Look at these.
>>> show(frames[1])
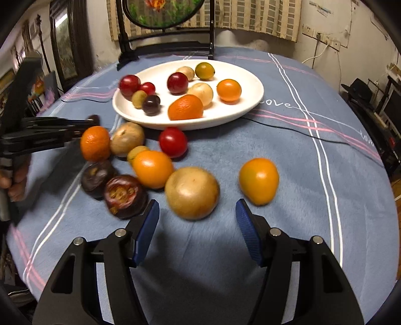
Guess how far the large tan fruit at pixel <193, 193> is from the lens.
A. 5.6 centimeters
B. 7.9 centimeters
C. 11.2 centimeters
C. 11.2 centimeters
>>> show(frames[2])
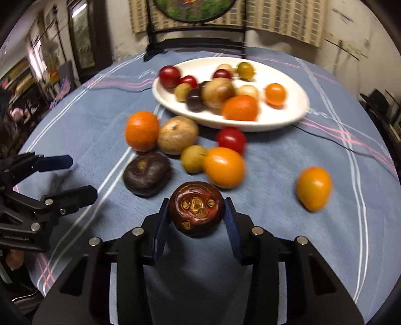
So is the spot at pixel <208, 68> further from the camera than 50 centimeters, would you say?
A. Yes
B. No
B. No
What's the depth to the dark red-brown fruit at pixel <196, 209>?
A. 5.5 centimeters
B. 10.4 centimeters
B. 10.4 centimeters
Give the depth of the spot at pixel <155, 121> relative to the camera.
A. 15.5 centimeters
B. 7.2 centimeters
A. 15.5 centimeters
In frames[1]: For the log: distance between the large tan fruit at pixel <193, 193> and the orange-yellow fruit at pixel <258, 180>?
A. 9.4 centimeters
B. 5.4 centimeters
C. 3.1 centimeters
B. 5.4 centimeters
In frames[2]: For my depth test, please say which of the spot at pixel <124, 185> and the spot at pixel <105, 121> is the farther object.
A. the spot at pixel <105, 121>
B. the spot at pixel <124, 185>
A. the spot at pixel <105, 121>
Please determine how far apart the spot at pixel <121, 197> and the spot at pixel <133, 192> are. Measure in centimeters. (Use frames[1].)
1.2 centimeters
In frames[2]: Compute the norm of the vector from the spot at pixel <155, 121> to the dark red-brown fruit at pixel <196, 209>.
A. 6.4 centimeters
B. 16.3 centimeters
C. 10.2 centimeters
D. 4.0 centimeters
C. 10.2 centimeters
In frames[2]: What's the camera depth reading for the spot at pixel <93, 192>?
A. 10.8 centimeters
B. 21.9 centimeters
A. 10.8 centimeters
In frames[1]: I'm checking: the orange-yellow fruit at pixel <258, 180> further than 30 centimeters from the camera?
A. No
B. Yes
A. No
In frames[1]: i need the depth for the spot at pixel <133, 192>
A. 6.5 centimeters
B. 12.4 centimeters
B. 12.4 centimeters
